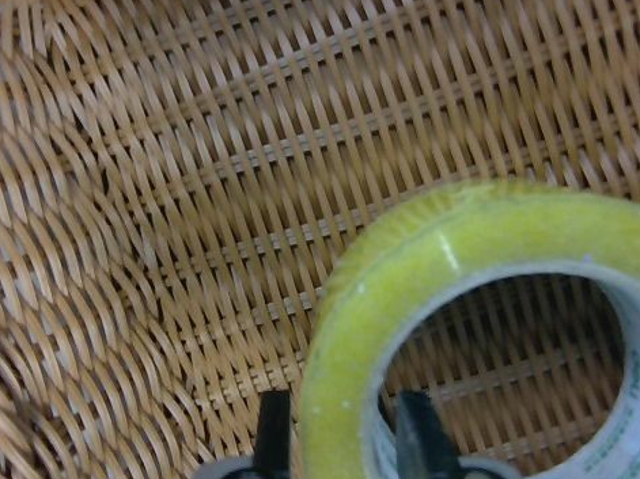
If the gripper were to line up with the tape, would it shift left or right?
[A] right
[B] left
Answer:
A
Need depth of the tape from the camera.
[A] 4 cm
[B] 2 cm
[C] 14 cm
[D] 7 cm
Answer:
C
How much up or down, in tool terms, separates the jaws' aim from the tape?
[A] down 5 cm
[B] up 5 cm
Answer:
B
